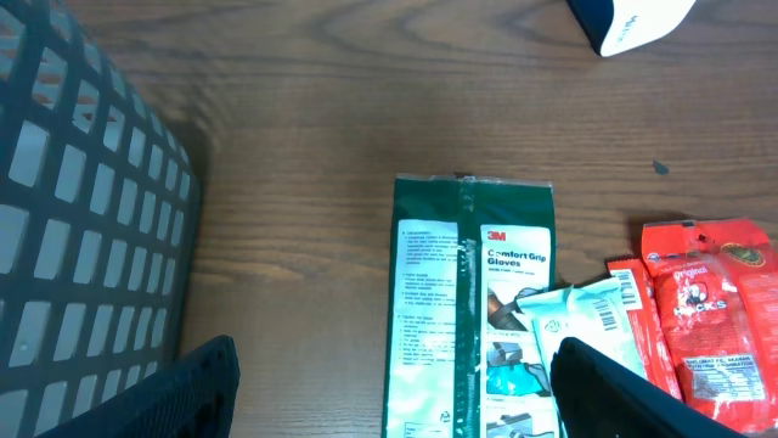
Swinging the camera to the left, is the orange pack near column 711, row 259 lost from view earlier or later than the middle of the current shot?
earlier

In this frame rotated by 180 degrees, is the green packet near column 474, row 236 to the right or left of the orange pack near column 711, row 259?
right

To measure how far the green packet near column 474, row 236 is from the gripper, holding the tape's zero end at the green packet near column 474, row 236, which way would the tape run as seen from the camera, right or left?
left

